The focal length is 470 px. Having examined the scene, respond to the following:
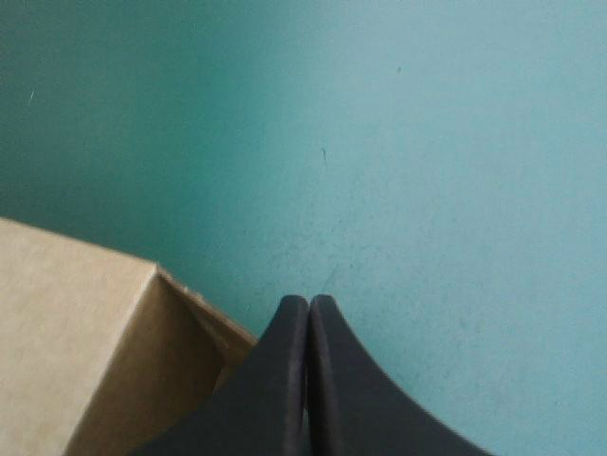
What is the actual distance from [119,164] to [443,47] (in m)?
0.273

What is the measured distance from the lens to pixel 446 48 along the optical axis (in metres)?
0.374

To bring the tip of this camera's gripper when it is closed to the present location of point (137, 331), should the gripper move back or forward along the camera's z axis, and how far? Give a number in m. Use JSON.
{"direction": "forward", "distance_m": 0.033}

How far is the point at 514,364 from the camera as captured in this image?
300 millimetres

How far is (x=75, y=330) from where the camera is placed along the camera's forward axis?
14.9cm

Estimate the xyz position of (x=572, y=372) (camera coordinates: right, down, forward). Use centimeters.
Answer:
(16.8, 10.4, 29.5)

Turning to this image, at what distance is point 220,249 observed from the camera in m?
0.343

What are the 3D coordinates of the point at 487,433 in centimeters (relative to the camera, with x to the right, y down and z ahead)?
(11.4, 13.9, 29.0)

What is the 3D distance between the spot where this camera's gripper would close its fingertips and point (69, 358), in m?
0.077

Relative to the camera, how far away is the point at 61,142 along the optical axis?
0.384m

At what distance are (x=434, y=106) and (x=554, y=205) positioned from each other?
0.110 m

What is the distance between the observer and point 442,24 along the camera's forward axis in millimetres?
381

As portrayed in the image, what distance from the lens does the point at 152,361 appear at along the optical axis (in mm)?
173

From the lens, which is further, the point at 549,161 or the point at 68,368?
the point at 549,161

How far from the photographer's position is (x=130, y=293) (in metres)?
0.155

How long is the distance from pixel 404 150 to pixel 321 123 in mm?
67

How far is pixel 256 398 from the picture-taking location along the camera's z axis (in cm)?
7.4

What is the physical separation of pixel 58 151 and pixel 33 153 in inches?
0.83

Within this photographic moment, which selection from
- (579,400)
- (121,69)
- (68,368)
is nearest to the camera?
(68,368)

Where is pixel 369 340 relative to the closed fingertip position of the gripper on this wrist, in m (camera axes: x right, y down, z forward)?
(0.043, 0.058, 0.191)

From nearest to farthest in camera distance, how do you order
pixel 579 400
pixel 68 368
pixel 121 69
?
pixel 68 368 → pixel 579 400 → pixel 121 69

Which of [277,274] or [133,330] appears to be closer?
[133,330]

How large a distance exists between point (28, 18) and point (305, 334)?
45.4 centimetres

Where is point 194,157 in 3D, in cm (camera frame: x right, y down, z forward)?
(-8.4, -3.8, 36.8)

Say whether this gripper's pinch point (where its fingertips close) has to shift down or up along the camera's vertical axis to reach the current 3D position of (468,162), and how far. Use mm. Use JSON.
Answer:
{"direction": "up", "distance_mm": 64}

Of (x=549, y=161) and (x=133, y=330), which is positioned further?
(x=549, y=161)

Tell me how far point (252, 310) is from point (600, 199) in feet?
0.825
